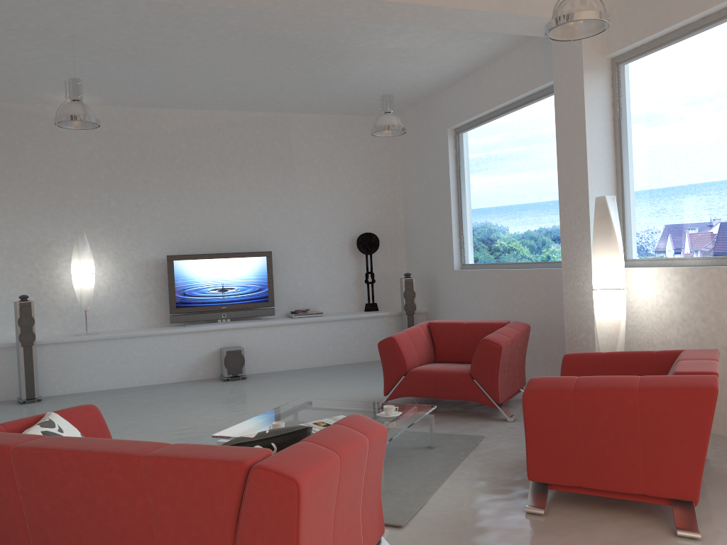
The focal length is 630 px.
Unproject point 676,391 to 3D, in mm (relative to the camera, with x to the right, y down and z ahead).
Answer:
(1478, 562, 2975)

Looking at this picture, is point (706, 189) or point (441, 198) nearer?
point (706, 189)

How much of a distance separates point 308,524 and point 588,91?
4560 mm

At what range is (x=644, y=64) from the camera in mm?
5124

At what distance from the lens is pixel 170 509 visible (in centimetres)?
214

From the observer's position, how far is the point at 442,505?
11.3ft

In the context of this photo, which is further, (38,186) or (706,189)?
(38,186)

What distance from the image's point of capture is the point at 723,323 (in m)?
4.42

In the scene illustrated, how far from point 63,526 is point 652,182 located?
4738 millimetres

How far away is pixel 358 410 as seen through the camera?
178 inches

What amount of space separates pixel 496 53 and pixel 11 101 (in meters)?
5.71

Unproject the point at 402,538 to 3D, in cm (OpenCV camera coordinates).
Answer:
(19, 130, 307)

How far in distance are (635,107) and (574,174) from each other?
2.35 feet

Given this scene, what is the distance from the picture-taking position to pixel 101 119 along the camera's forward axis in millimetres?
7997

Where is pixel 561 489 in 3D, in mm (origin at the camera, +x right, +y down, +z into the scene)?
(1046, 1143, 3318)

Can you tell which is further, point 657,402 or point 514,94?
point 514,94

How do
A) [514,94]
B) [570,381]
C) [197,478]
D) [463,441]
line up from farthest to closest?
[514,94] > [463,441] > [570,381] > [197,478]

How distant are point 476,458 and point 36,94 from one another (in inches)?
253

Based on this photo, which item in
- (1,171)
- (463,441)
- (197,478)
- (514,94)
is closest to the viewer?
(197,478)

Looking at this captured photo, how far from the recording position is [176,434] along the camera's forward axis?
5.24 metres

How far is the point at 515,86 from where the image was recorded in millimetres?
6590

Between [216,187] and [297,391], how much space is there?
3222 millimetres

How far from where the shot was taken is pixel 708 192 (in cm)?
462
